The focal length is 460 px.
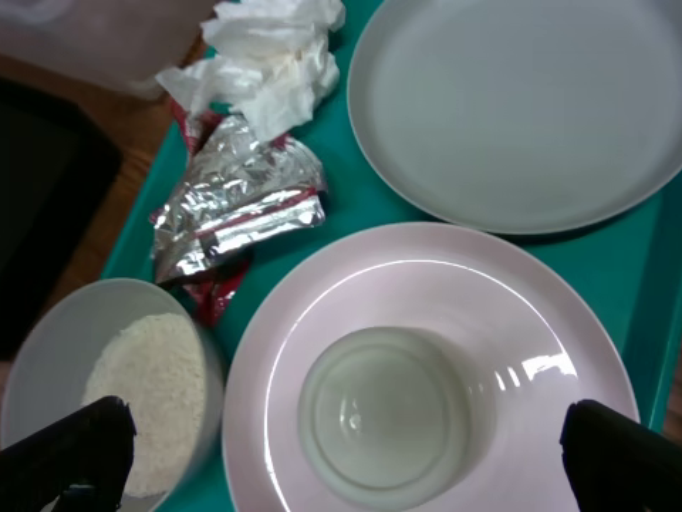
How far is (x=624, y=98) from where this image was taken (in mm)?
238

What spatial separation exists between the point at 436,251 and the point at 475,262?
1.9 cm

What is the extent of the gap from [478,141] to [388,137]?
51 mm

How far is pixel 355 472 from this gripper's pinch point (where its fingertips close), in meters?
0.059

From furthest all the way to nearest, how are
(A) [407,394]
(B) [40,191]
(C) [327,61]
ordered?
(B) [40,191]
(C) [327,61]
(A) [407,394]

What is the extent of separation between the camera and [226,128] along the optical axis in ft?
0.913

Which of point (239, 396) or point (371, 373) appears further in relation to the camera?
point (239, 396)

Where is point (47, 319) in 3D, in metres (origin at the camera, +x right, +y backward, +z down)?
(-0.160, -0.252, 0.034)

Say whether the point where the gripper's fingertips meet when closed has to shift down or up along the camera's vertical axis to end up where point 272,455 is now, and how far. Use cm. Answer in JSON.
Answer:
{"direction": "down", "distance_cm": 6.6}

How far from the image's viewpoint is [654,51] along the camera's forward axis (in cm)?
23.9

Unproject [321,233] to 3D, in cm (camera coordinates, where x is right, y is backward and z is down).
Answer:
(-1.1, -27.0, -1.3)

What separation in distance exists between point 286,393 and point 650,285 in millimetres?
184

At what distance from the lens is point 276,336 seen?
0.242m

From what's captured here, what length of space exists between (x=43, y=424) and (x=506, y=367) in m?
0.248

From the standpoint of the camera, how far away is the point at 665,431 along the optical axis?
0.198 meters

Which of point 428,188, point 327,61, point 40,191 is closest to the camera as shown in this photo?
point 428,188

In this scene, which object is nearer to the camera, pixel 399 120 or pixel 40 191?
pixel 399 120

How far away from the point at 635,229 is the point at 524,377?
0.092 meters

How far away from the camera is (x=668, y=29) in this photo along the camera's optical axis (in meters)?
0.236

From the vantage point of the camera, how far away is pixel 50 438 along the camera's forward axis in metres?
0.073

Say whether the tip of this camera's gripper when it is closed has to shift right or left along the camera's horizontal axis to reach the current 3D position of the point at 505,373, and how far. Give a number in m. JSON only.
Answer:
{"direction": "right", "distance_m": 0.076}

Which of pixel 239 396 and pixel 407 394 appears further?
pixel 239 396

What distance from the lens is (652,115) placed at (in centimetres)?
23.0

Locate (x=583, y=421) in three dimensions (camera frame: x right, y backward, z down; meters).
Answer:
(0.046, -0.087, 0.032)

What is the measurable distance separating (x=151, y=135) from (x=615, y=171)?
0.975ft

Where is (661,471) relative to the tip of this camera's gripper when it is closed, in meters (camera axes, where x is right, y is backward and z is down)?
(0.046, 0.029, -0.003)

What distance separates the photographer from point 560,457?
0.657ft
